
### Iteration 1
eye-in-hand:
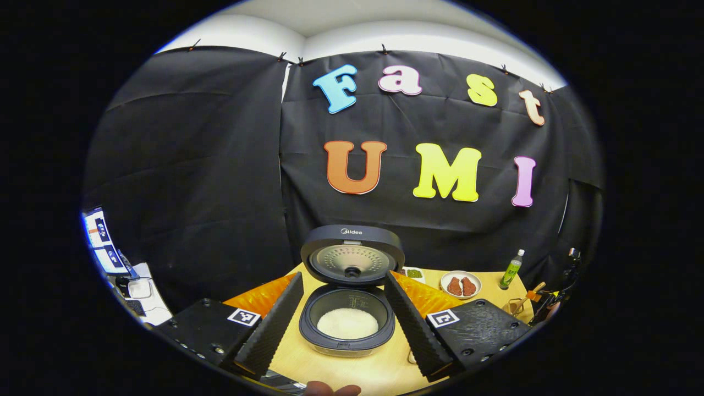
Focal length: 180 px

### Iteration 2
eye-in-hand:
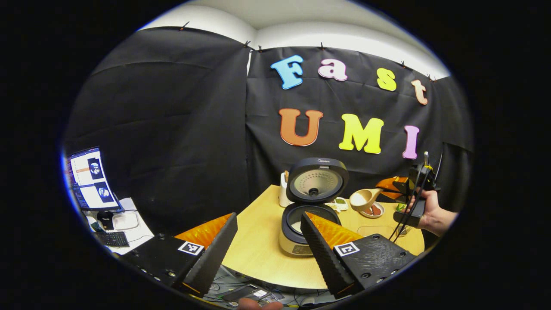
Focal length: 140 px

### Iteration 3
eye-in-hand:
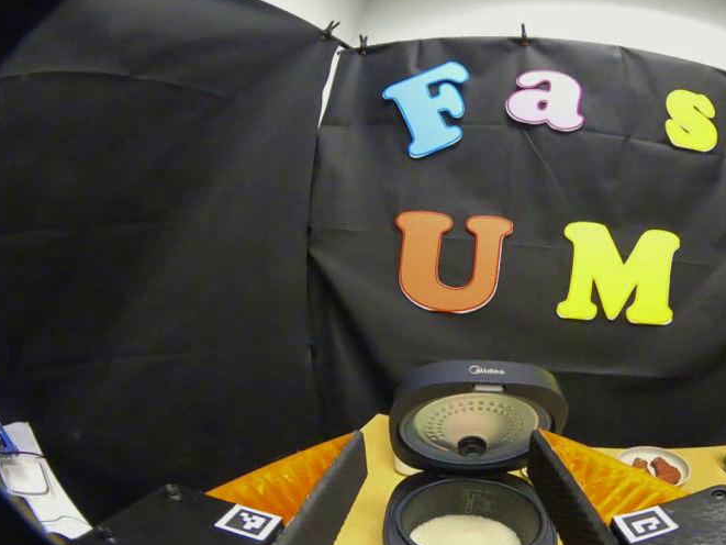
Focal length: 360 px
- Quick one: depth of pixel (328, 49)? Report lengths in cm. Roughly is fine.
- Roughly 95 cm
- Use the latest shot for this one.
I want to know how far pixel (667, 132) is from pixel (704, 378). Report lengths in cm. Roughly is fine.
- Roughly 81 cm
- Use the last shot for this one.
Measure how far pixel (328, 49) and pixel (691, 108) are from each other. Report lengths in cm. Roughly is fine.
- Roughly 114 cm
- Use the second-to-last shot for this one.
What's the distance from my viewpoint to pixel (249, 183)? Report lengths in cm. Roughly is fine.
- Roughly 116 cm
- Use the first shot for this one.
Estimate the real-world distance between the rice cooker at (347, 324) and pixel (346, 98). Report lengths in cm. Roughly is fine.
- Roughly 107 cm
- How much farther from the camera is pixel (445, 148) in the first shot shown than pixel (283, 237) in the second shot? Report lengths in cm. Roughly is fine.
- 33 cm
